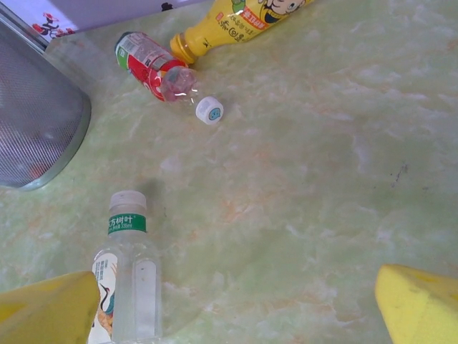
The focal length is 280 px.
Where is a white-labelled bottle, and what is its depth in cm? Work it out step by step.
Position in the image: (126, 266)
Edge pixels: (92, 266), (159, 268)
Span in pixels = √((159 - 92)² + (268 - 266)²) = 67 px
Actual span ≈ 6.5 cm
Depth = focal length · actual span / span in pixels = 280 · 6.5 / 67 = 27.2 cm
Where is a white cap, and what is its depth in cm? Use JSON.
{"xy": [209, 109], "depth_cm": 32.4}
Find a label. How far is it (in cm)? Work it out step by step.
Position in the image: (123, 221)
Edge pixels: (109, 224), (145, 222)
Span in pixels = √((145 - 109)² + (224 - 222)²) = 36 px
Actual span ≈ 3.8 cm
Depth = focal length · actual span / span in pixels = 280 · 3.8 / 36 = 29.6 cm
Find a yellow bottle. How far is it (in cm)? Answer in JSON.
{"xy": [236, 21], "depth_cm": 34.7}
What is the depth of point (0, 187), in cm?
50.6
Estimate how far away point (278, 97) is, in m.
0.34
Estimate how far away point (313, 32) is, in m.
0.35
